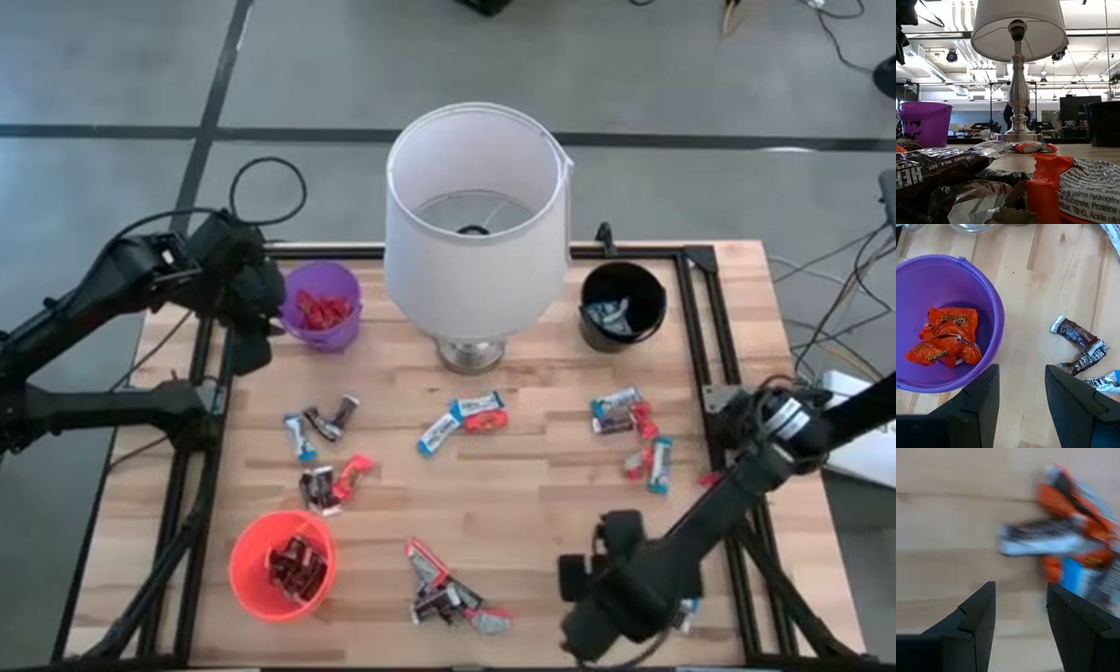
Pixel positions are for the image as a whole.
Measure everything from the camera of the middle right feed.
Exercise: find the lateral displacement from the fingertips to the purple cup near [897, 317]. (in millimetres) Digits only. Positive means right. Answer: -146
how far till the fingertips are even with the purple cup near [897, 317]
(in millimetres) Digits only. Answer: 150
